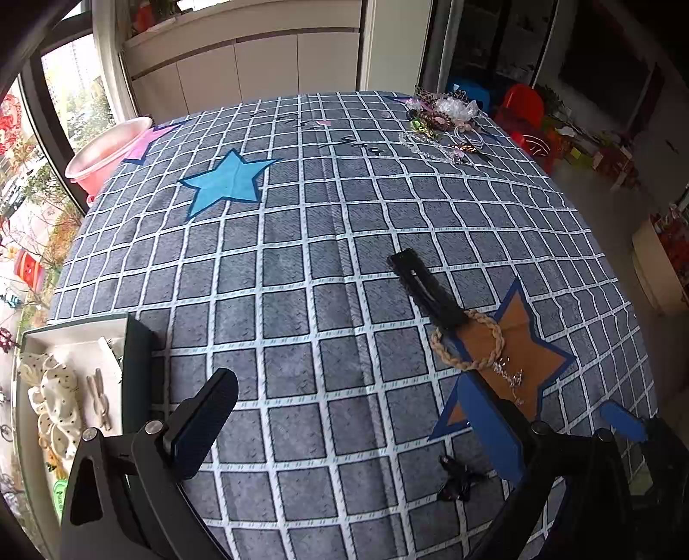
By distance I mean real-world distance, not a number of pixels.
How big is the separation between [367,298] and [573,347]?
0.693 feet

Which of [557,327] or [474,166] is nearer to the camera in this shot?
[557,327]

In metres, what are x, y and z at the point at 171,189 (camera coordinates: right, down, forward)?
(-0.219, -0.130, 0.257)

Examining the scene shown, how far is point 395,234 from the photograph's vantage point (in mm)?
230

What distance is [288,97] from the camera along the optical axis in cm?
40.6

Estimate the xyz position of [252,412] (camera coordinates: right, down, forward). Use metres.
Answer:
(-0.062, 0.077, 0.154)

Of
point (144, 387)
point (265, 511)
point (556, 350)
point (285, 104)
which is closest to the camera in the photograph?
point (265, 511)

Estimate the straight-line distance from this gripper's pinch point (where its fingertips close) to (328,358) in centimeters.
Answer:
4.7

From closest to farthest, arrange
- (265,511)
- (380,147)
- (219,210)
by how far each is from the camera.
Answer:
(265,511)
(219,210)
(380,147)

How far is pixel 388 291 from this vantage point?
20.4 cm

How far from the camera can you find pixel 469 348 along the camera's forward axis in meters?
0.183

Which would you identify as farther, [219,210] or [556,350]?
[219,210]

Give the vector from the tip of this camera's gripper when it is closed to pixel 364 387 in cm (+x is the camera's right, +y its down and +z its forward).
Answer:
(1.2, 2.6, 3.8)

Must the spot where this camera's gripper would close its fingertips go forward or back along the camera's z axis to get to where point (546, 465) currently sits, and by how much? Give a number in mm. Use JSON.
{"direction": "back", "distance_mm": 86}

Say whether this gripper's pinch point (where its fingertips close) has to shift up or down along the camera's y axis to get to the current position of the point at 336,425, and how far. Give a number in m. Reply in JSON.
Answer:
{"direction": "down", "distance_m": 0.048}

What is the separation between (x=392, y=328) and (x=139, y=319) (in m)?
0.212

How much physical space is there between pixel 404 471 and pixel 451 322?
11.1cm

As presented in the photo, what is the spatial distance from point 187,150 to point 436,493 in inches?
19.44

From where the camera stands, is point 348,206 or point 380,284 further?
point 348,206

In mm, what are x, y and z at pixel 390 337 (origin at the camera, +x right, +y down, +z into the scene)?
(30, 30, 185)

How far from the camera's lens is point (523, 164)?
345 mm

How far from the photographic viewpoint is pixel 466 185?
0.925 feet

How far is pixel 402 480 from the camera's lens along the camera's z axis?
0.137 metres

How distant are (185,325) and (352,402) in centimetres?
13.9

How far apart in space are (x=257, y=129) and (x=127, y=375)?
0.366 metres

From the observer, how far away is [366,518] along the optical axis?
0.123m

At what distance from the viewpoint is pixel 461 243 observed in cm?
23.4
